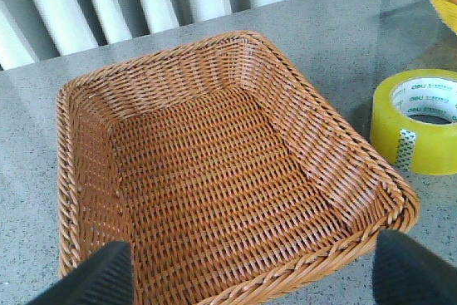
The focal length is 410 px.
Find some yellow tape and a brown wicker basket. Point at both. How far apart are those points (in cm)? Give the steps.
Yellow tape: at (422, 147), depth ≈ 36.5 cm
Brown wicker basket: at (202, 154), depth ≈ 42.2 cm
Difference in the image plane ≈ 20.5 cm
Depth difference = 42.2 - 36.5 = 5.7 cm
Straight-line distance = sqrt(difference in the image plane^2 + depth difference^2) = sqrt(20.5^2 + 5.7^2) = 21.3 cm
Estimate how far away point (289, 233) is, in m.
0.337
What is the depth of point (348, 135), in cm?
34.0
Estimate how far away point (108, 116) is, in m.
0.474
